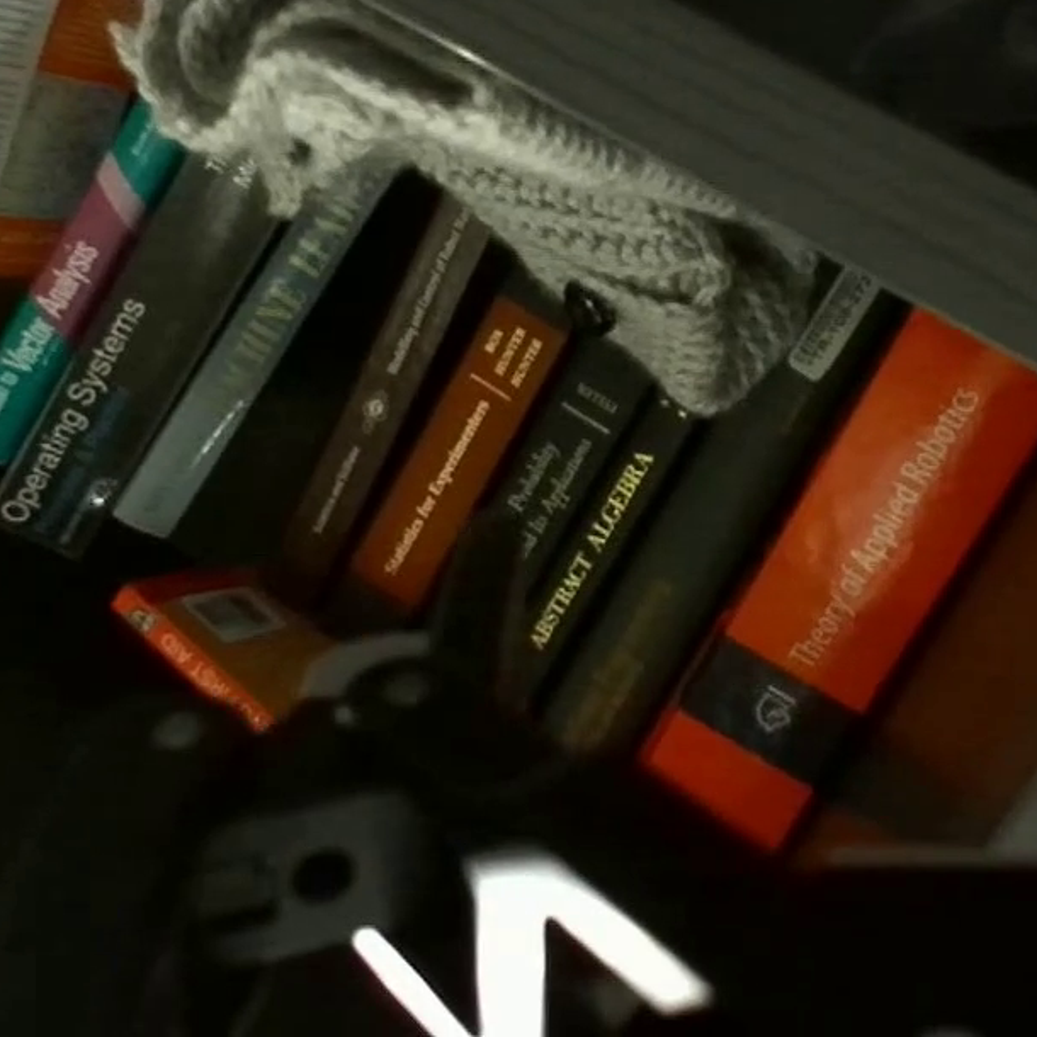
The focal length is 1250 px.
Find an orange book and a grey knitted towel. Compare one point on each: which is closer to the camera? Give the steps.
Orange book: at (940, 436), depth: about 35.6 cm
Grey knitted towel: at (289, 82), depth: about 23.8 cm
Compare the depths: 23.8 < 35.6
Answer: grey knitted towel
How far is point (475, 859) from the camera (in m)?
0.096
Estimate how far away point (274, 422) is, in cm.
45.5
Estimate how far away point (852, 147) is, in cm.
20.3
